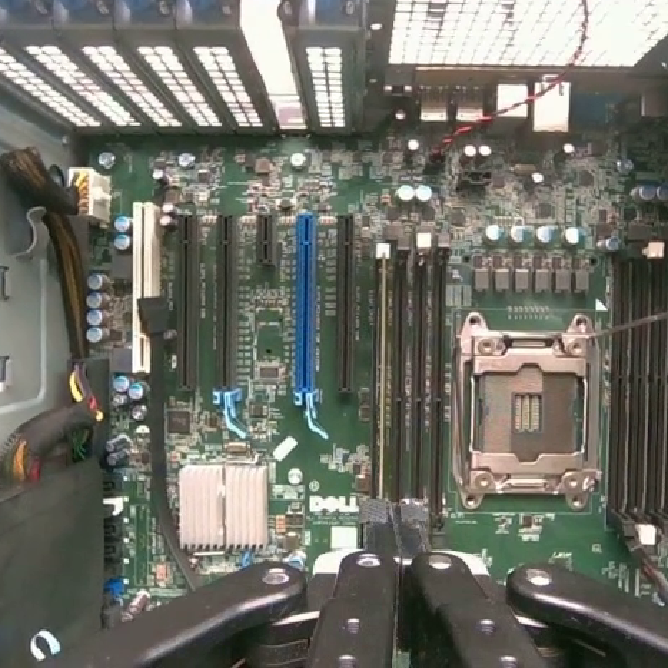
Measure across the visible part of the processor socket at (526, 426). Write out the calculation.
Real size ~ 8.4 cm
Edges: (526, 332), (526, 494)
Size in the image = 494 - 332 = 162 px
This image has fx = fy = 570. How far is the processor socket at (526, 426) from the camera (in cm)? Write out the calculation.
Depth = focal length * real size / size in the image = 570 * 8.4 / 162 = 29.6 cm
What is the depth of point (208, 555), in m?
0.294
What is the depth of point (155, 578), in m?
0.298
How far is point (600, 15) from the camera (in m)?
0.211
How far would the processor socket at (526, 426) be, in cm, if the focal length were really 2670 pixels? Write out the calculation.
Depth = focal length * real size / size in the image = 2670 * 8.4 / 162 = 138.4 cm
